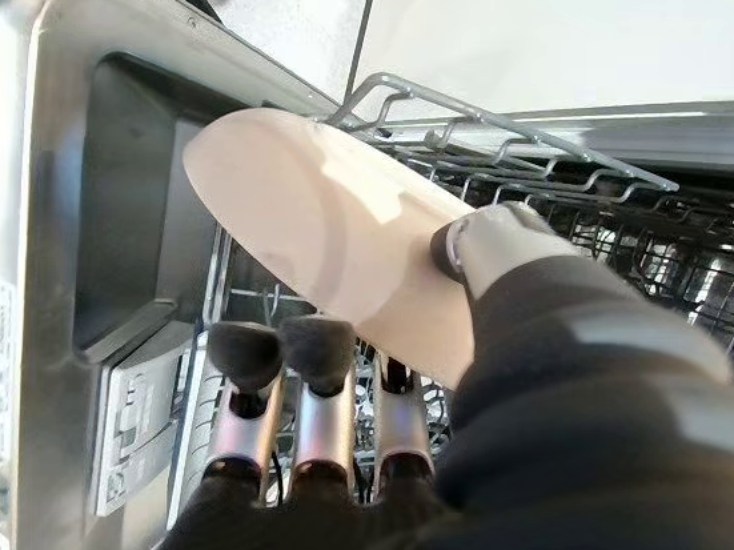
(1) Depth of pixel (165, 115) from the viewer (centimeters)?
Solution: 26.2
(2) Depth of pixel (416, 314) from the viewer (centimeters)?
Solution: 11.5
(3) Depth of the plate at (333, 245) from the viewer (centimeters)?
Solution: 11.9
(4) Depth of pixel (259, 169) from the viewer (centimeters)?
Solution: 12.7
